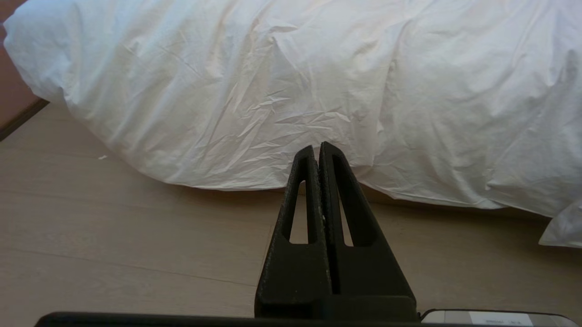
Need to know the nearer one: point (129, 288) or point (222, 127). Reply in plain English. The closer one is point (222, 127).
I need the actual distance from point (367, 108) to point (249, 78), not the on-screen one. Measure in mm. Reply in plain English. ~246 millimeters
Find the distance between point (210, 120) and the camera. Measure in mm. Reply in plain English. 654 millimeters or so.
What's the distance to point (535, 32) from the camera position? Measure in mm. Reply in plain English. Around 543 millimeters.
